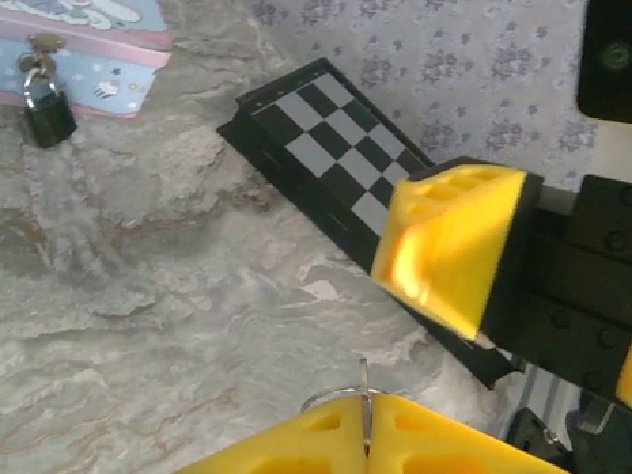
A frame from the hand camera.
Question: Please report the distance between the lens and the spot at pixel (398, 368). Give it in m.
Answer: 0.449 m

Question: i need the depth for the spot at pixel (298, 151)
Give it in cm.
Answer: 47.5 cm

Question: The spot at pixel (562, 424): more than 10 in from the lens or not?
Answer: yes

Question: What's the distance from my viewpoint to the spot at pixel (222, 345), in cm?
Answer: 37.0 cm

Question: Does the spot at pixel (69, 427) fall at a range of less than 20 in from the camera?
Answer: yes

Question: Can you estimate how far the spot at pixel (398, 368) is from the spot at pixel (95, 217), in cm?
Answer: 26.4 cm

